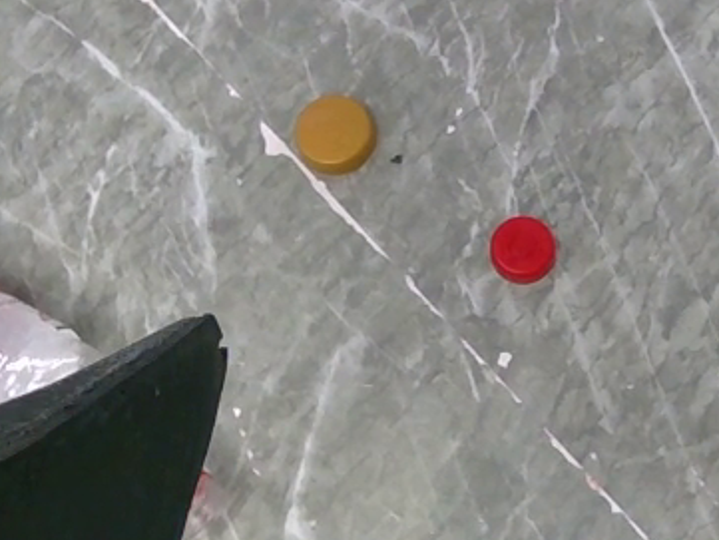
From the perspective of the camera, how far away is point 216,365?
157mm

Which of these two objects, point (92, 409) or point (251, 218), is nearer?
point (92, 409)

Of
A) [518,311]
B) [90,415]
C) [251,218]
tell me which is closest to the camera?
[90,415]

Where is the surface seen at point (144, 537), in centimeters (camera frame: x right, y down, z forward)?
(-2.9, 3.7, 12.7)

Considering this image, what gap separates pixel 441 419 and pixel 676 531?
11.8 centimetres

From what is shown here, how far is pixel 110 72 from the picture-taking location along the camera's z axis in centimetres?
48.2

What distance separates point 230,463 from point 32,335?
0.102 meters

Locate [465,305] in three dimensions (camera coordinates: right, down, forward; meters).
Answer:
(0.052, 0.017, 0.415)

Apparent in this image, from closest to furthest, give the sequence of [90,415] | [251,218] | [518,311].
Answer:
[90,415], [518,311], [251,218]

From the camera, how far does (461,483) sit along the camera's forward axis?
0.394 metres

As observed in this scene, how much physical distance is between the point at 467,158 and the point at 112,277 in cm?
18.5

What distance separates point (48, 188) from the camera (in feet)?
1.541

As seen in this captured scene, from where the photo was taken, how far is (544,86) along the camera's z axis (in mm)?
437

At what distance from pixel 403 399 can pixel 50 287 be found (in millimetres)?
185

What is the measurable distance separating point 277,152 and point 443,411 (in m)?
0.158

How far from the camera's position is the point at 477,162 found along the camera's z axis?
1.420 feet

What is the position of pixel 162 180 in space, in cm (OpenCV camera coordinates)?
(-9.8, -4.6, 46.0)

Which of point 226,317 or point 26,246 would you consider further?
point 26,246

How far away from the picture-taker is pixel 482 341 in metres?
0.409

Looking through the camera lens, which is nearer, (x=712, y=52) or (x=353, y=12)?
(x=712, y=52)

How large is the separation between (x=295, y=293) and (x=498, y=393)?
0.110m

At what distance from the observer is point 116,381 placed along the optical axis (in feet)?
0.387

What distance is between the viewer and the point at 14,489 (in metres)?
0.095
